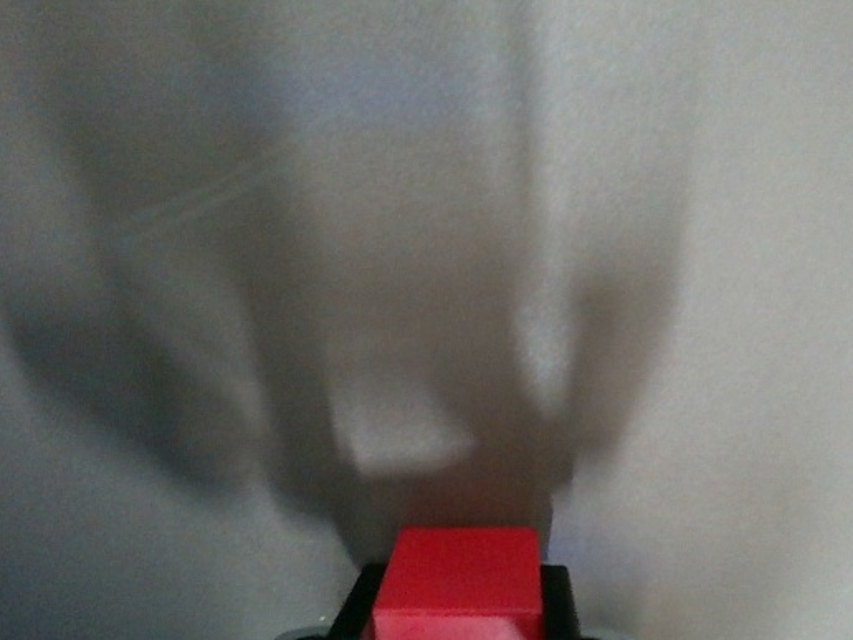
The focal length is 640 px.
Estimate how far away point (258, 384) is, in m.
0.146
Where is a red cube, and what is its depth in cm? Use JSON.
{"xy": [458, 602], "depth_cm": 12.7}
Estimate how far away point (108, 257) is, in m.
0.132
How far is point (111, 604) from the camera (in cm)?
17.3
